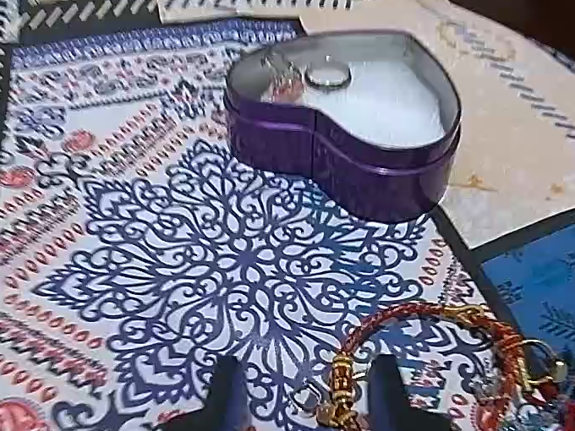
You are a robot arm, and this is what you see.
Q: For my lab report, what is the width of the shallow purple-rimmed jewelry tin near <375, 182> (mm)?
A: Just about 92 millimetres.
Q: So how far away from us is the shallow purple-rimmed jewelry tin near <375, 182> in this picture (mm)?
A: I'd say 189 millimetres.
Q: If you stretched a string from the patchwork bedspread near <0, 243> straight to the shallow purple-rimmed jewelry tin near <375, 182>, how long would it be (mm)?
A: I'd say 135 millimetres.
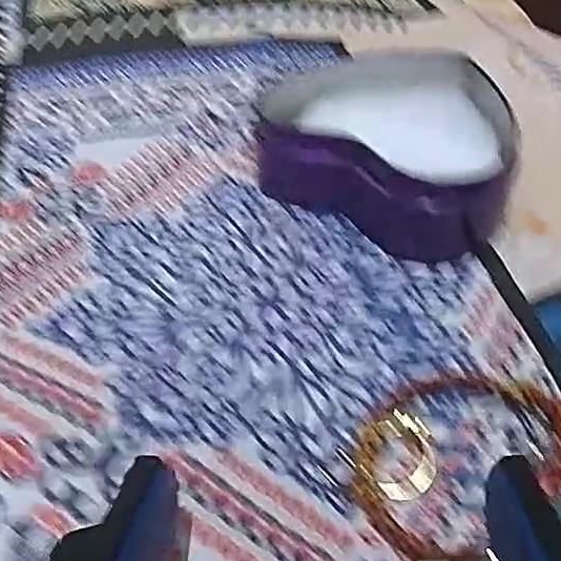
Q: So how far away from us is the shallow purple-rimmed jewelry tin near <421, 220> in this picture (mm)?
A: I'd say 209 millimetres.
